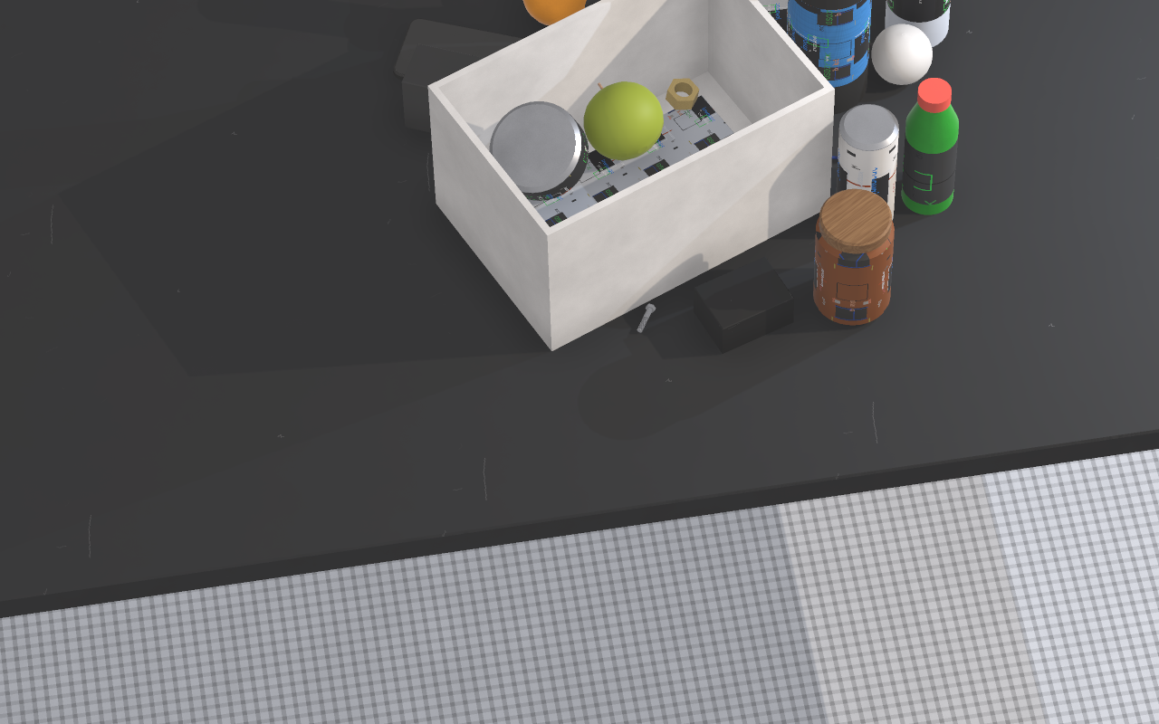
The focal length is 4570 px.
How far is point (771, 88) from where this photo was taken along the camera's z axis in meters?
4.156

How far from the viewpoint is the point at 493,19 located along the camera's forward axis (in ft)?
14.181

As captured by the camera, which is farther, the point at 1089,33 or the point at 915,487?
the point at 915,487

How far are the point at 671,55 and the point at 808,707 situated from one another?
0.775 m

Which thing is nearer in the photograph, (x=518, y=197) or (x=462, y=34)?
(x=518, y=197)

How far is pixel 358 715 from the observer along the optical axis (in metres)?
4.649

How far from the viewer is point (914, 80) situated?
4.244 meters

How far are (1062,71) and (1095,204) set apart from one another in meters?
0.158

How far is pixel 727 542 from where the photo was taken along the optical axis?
15.633 ft

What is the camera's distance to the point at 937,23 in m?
4.269

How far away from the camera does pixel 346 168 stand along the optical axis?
422.0 cm

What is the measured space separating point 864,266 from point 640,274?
20.4 centimetres

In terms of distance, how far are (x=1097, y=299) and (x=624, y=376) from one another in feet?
1.425

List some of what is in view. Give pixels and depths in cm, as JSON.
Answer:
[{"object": "bottle", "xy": [930, 149], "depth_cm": 409.9}, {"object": "can", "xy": [541, 149], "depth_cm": 407.0}]

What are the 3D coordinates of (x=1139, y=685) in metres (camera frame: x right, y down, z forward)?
(0.570, 0.329, 4.654)

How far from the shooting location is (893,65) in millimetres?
4228

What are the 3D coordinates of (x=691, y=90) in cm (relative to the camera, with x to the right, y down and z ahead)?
(10.2, -24.7, 415.5)

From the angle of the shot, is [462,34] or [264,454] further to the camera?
[462,34]
